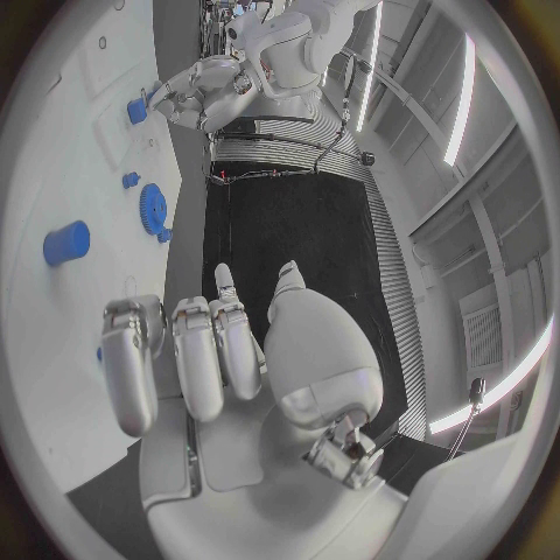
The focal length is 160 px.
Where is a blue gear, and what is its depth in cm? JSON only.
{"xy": [152, 203], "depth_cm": 16.8}
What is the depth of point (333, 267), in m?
1.016
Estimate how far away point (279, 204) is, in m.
0.978
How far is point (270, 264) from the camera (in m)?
0.904
